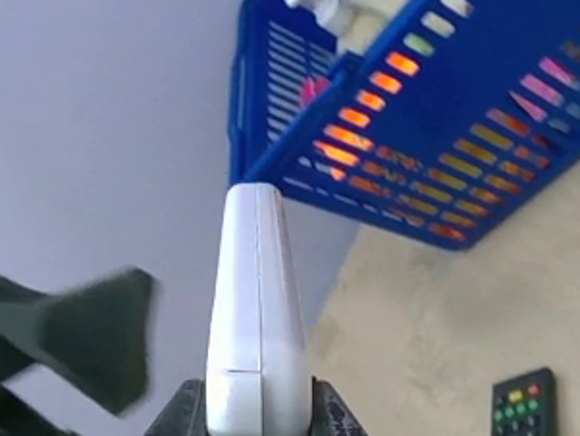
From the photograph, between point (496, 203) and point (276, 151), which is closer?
point (276, 151)

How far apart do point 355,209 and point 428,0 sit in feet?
0.59

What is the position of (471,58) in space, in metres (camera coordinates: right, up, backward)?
(0.112, 0.097, -0.487)

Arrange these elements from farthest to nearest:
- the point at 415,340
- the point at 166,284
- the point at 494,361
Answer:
1. the point at 166,284
2. the point at 415,340
3. the point at 494,361

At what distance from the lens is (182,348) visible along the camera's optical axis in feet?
2.54

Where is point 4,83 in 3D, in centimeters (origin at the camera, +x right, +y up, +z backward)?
(-25.3, 11.7, -68.0)

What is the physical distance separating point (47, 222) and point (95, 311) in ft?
1.42

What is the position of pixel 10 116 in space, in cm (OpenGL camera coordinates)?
(-25.0, 8.9, -68.5)

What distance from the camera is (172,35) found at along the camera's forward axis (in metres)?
0.73

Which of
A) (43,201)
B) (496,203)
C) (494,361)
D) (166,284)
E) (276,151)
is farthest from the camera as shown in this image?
(166,284)

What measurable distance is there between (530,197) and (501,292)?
7.7cm

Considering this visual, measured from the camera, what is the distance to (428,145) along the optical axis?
21.18 inches

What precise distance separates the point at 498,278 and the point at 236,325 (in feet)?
1.61

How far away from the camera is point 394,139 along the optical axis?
53.0cm

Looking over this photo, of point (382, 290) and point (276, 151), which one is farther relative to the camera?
point (382, 290)

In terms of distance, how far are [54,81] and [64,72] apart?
0.01m

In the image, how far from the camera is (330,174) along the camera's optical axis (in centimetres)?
55.2

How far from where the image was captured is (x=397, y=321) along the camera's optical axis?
672mm

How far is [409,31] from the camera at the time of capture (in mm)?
465

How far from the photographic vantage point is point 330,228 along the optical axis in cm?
80.3

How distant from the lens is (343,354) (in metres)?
0.73

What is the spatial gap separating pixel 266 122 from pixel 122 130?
0.572ft

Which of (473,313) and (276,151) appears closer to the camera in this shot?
(276,151)
